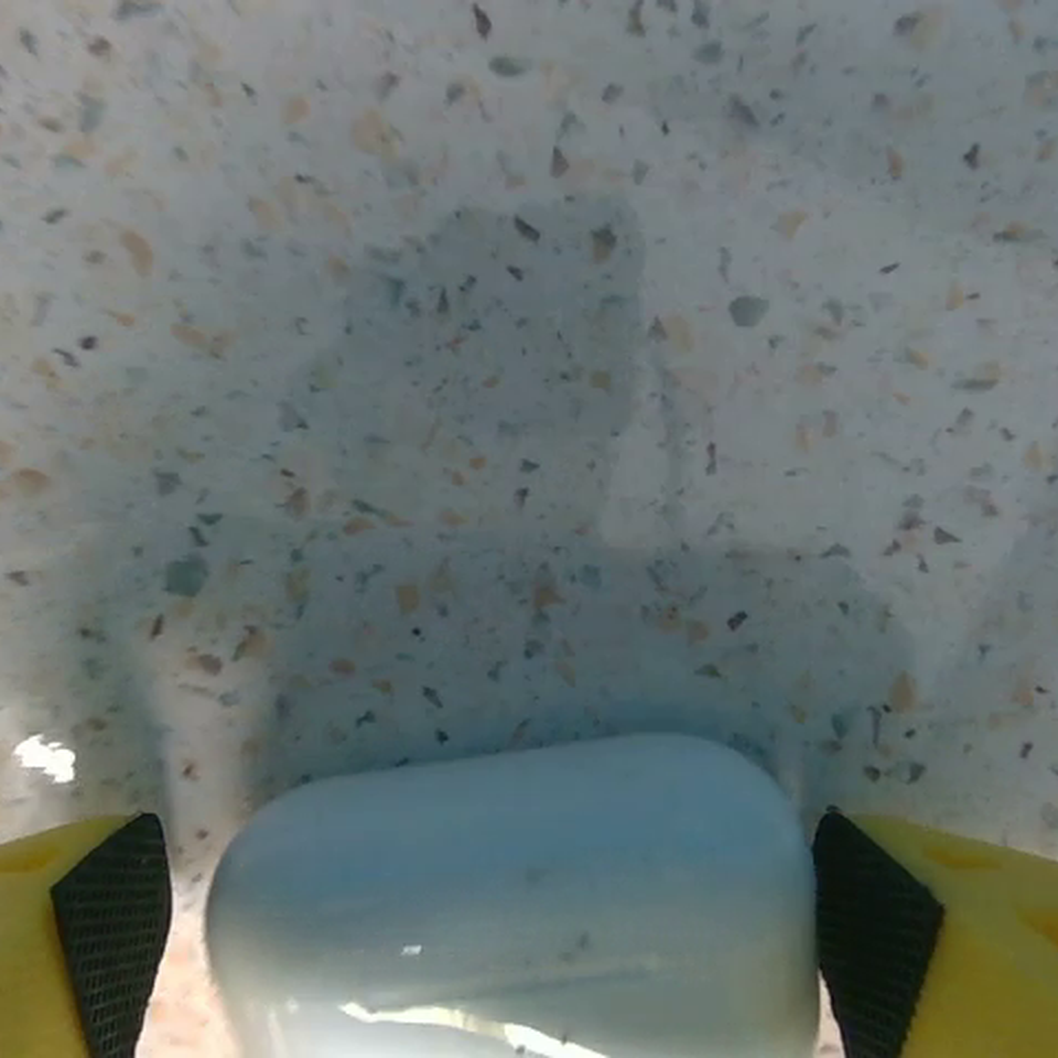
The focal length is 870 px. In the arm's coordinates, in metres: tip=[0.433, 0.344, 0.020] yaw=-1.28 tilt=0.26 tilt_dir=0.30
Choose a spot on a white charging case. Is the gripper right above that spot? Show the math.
White charging case: pixel (514, 893)
Going straight down, the gripper lands at: (485, 858)
Offset right in the picture ≈ 0.003 m
Offset up in the picture ≈ 0.004 m
Picture right, in the arm's axes = (cos(yaw), sin(yaw)) = (cos(-1.28), sin(-1.28)) = (0.287, -0.958)
Picture up, in the arm's axes = (-sin(yaw), cos(yaw)) = (0.958, 0.287)
Move = offset right × picture right + offset up × picture up = 0.003 × (0.287, -0.958) + 0.004 × (0.958, 0.287) = (0.005, -0.002) m
New position = tip + move = (0.433, 0.344) + (0.005, -0.002) = (0.438, 0.342) m
Distance to move = √(0.005² + (-0.002)²) = 0.005 m
Lined up (within 0.02 m)? 0.005 < 0.02, so yes
